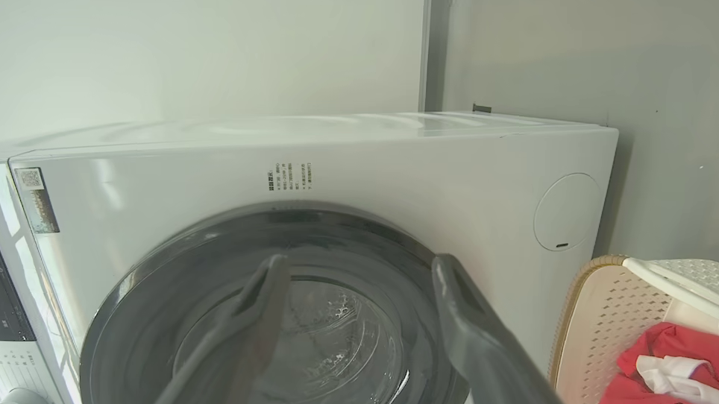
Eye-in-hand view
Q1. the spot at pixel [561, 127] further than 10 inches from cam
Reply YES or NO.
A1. YES

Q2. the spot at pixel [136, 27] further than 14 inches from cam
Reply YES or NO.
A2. YES

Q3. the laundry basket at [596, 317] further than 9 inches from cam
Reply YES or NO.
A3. YES

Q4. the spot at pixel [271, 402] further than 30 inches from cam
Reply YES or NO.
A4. NO

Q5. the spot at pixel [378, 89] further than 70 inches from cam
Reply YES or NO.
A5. NO

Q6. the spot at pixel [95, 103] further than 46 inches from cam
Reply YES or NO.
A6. NO

